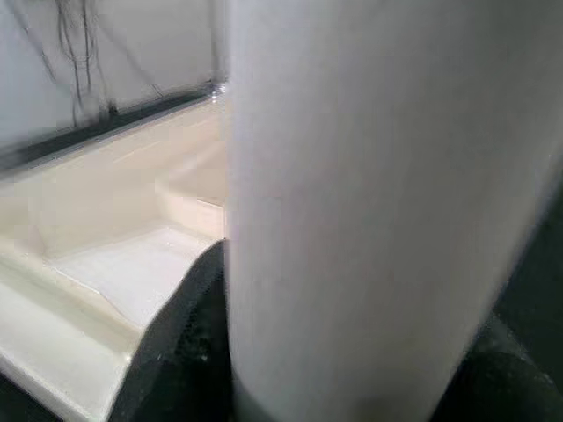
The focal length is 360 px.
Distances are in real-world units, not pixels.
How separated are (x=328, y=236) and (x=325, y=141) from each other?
1.4 cm

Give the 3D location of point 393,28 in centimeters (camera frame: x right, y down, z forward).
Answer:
(1.2, -2.0, 4.0)

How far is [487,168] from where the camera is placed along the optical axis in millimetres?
46

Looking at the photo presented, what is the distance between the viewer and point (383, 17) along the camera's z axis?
0.131 feet

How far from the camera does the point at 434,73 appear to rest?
4.1cm

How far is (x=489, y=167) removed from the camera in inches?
1.83

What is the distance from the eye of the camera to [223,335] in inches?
2.36

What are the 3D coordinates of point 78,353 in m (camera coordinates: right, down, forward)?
(-0.114, 0.081, 0.196)

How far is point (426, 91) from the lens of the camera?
4.2cm

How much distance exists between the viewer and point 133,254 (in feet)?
0.933

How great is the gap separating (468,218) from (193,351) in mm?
46

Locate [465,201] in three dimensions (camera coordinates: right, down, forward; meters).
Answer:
(0.024, -0.001, 0.048)

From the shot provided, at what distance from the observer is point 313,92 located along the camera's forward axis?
4.5cm

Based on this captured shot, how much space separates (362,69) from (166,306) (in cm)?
5.1

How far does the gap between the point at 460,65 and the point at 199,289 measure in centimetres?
5.3

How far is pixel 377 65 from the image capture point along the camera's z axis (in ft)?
0.137
